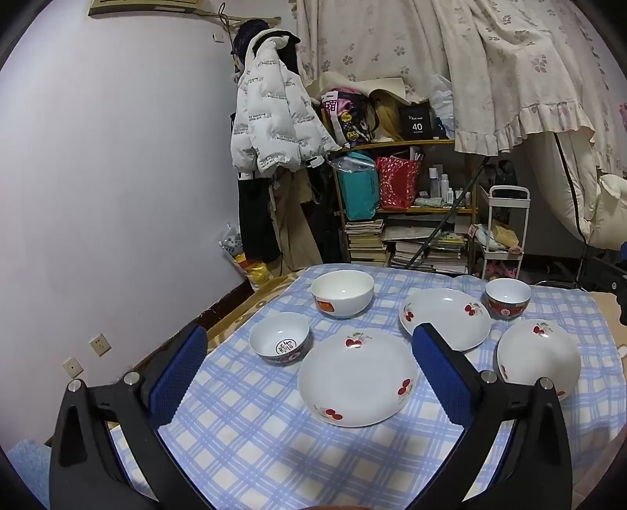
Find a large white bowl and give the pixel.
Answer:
(343, 292)

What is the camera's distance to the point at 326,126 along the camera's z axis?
1.056 meters

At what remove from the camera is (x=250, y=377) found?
15.39 inches

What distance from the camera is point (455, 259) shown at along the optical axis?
3.585 feet

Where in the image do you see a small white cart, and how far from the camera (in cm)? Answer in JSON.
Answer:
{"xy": [506, 235], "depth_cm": 75.6}

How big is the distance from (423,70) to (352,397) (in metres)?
1.411

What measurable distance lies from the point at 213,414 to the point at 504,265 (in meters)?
1.452

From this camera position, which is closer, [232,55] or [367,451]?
[367,451]

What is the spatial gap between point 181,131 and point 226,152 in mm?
311

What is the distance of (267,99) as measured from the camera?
0.835 metres

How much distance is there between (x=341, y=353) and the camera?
1.331 ft

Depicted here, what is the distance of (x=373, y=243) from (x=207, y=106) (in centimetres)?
120.7

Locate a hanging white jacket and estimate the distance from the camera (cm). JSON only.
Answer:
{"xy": [270, 110], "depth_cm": 83.9}

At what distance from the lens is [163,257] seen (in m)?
1.027

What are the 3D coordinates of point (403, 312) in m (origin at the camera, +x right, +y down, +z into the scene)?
(0.180, 0.110, 0.435)

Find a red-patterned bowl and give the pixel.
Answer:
[508, 298]

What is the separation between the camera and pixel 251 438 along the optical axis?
10.74 inches

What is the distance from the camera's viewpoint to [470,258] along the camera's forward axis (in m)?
1.035

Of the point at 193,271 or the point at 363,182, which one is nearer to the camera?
the point at 363,182

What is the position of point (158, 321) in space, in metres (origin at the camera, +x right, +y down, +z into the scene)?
(-0.762, 0.330, 1.011)

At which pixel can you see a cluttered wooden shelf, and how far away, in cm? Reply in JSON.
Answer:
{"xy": [408, 212], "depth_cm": 111.7}
